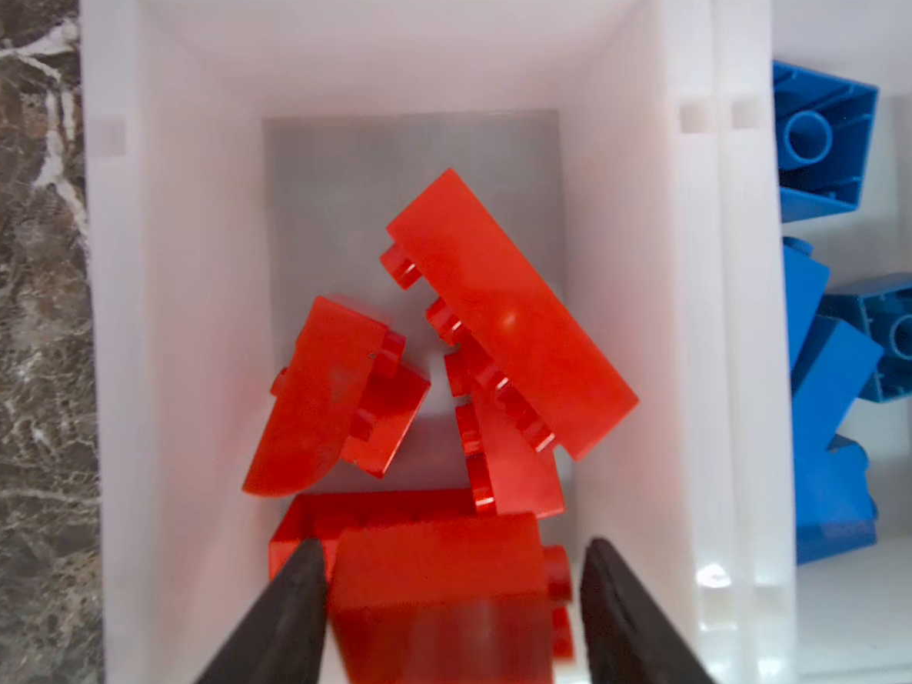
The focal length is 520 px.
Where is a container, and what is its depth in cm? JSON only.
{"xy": [298, 70], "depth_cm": 13.4}
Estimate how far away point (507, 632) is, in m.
0.082
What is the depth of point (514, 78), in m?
0.145
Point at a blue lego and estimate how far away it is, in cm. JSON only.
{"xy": [898, 307], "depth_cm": 16.4}
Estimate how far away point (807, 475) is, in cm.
16.3
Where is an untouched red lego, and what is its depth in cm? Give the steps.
Position in the image: (498, 314)
Edge pixels: (408, 207), (598, 441)
Size in the image = √((598 - 408)² + (441 - 207)²) = 301 px
Real size ≈ 6.3 cm
Depth = focal length × real size / size in the image = 520 × 6.3 / 301 = 10.9 cm
